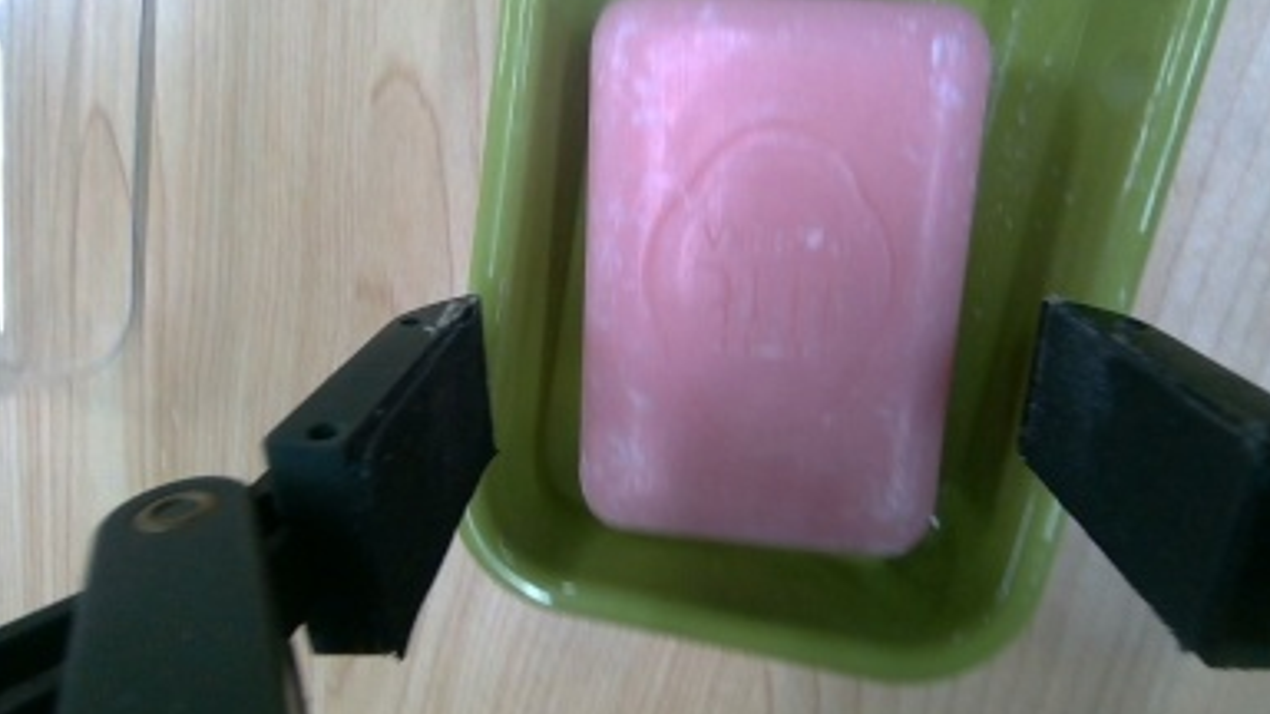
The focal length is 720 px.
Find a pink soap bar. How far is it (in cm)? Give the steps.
Pixel: (788, 104)
Opposite edges: (591, 251), (960, 285)
Apparent span = sqrt((960 - 591)^2 + (285 - 251)^2) = 371 px
True span: about 4.9 cm
Depth = focal length * true span / apparent span = 720 * 4.9 / 371 = 9.5 cm
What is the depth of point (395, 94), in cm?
13.8
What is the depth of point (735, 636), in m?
0.110
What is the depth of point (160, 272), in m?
0.151
